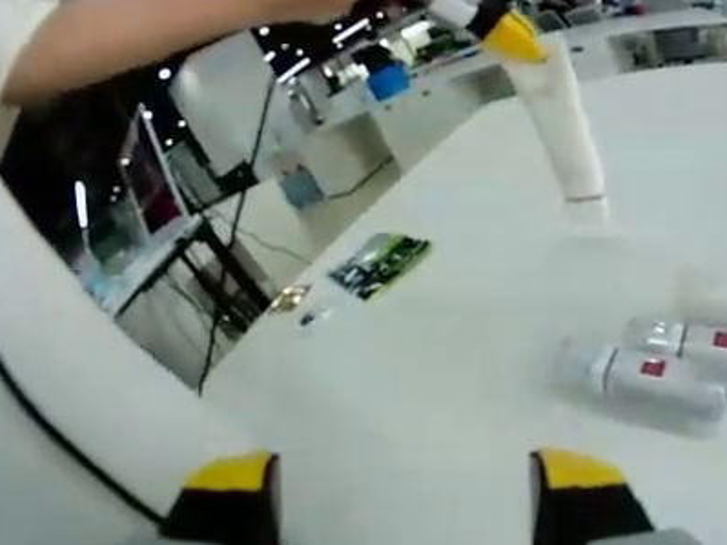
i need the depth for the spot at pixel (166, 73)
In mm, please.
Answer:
4104 mm, roughly.
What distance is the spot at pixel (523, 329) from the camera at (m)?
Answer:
Maybe 0.299 m.
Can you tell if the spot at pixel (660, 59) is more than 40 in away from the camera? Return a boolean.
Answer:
True
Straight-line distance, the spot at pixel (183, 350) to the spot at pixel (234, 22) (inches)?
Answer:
That's roughly 64.1 in.
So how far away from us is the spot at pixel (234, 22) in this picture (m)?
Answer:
Around 0.228 m.
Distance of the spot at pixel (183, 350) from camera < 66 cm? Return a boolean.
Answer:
False
